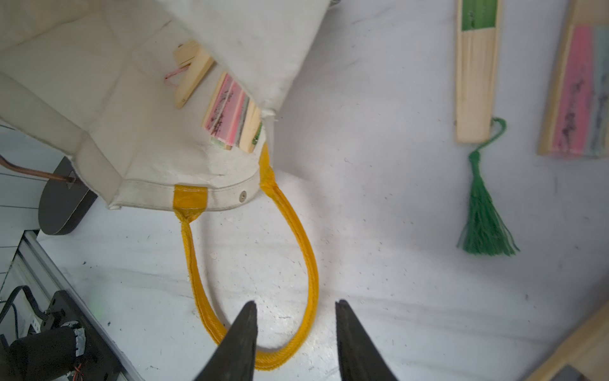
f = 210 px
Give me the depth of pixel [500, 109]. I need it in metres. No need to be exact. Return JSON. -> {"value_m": 0.19}
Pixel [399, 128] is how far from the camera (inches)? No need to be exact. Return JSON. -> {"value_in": 9}
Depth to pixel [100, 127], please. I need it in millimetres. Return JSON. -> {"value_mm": 226}
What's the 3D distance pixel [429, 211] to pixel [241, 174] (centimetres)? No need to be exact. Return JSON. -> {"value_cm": 21}
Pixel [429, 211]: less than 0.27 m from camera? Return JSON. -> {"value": true}
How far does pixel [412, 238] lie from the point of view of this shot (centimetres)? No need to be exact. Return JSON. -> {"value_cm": 20}
